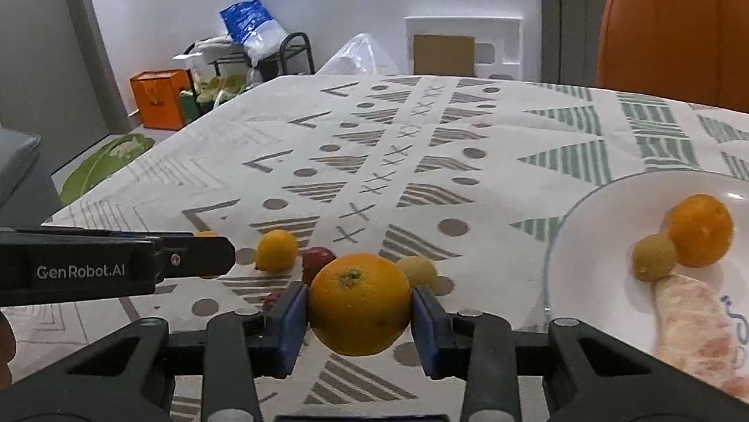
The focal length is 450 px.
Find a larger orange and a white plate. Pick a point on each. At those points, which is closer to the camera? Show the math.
Larger orange: pixel (357, 310), depth ≈ 12.5 cm
White plate: pixel (582, 251), depth ≈ 20.1 cm
Comparison: 12.5 < 20.1
Answer: larger orange
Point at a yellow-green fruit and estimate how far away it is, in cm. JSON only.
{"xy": [655, 254], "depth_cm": 19.0}
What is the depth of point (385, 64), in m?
1.667
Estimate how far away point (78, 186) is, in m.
2.049
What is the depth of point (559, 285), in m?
0.177
